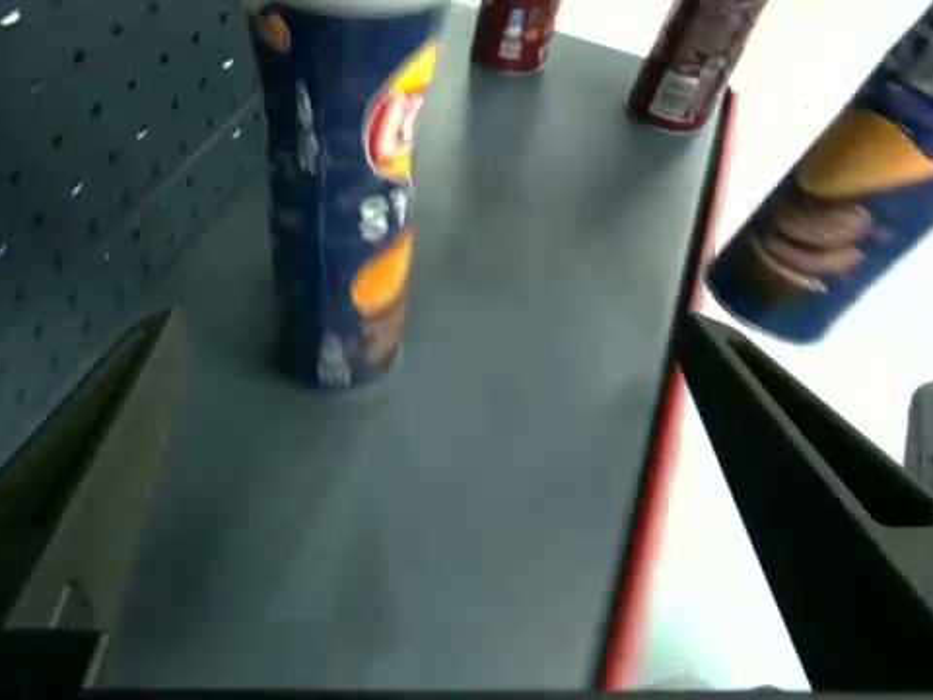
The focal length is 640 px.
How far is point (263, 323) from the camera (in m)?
0.36
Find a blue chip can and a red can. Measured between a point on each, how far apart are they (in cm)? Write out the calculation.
Blue chip can: pixel (343, 49), depth: about 18.2 cm
Red can: pixel (508, 49), depth: about 50.7 cm
Offset in the image plane: about 19.7 cm
Depth offset = 50.7 - 18.2 = 32.5 cm
Total distance = sqrt(offset in the image plane^2 + depth offset^2) = sqrt(19.7^2 + 32.5^2) = 38.0 cm
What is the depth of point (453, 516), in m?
0.30
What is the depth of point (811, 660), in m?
0.09
